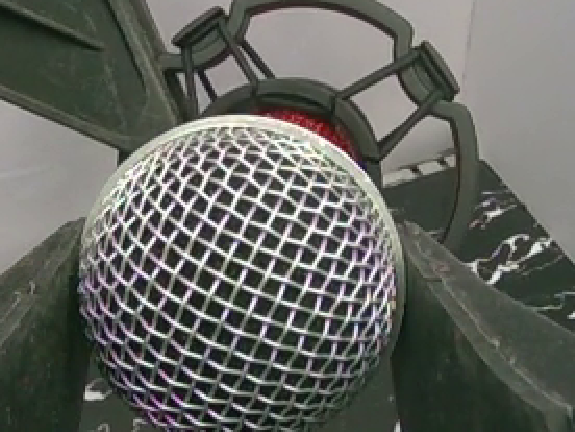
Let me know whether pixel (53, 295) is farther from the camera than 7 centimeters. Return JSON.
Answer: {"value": true}
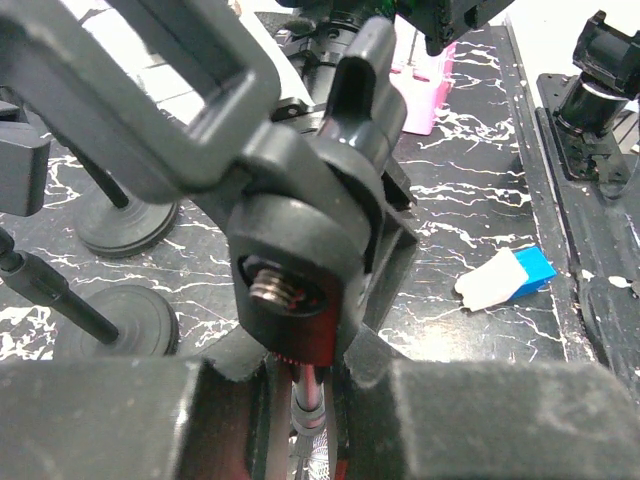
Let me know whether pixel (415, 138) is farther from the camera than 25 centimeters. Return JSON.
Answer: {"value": true}
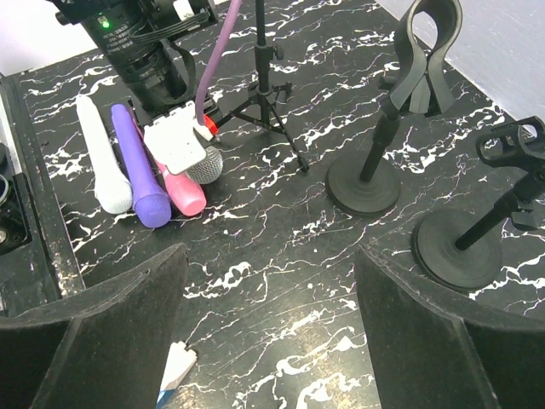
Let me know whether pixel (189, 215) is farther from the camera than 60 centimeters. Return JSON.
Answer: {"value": false}
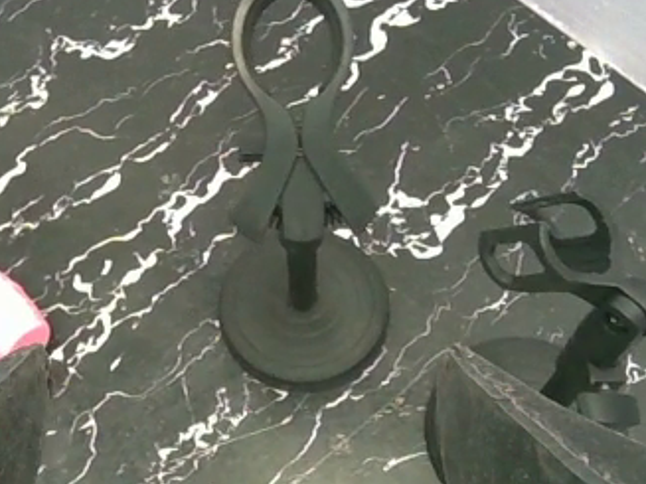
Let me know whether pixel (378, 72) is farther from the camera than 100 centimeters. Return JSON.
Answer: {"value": false}
